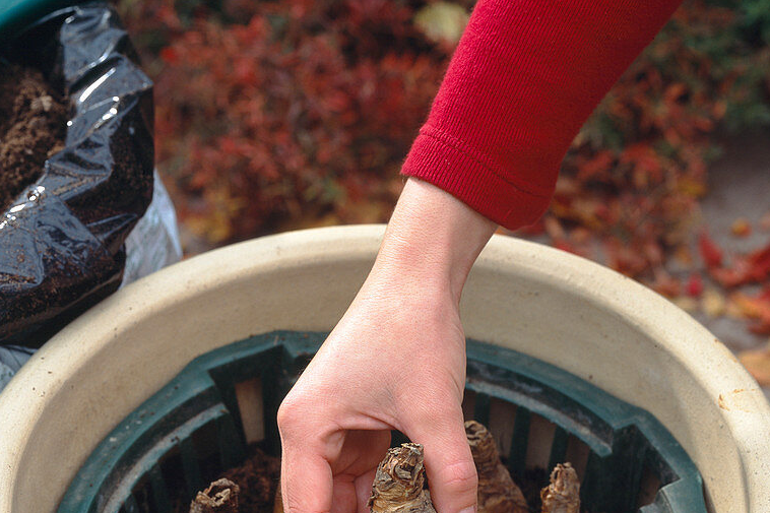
- Find the depth of the green plastic bulb basket.
a: 34 inches b: 21 inches
- a: 34 inches
